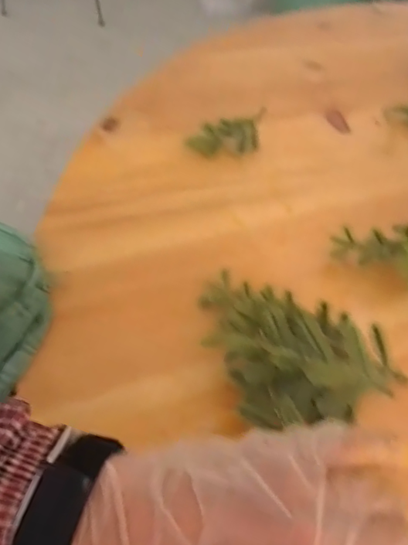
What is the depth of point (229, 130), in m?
0.522
